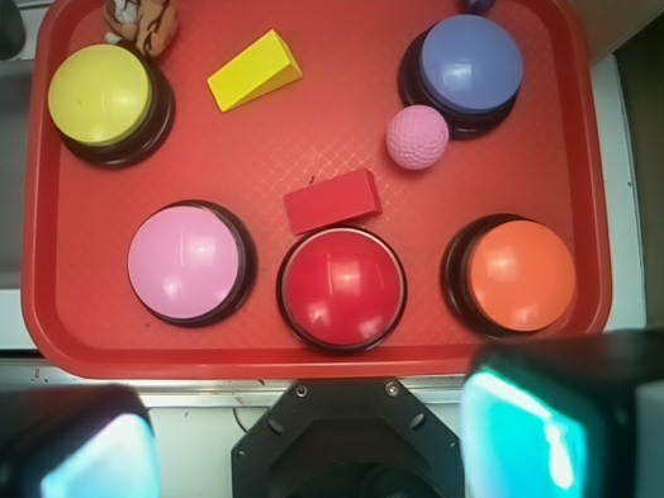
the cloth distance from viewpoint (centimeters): Can't see any cloth
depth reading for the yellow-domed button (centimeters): 26
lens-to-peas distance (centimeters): Not visible
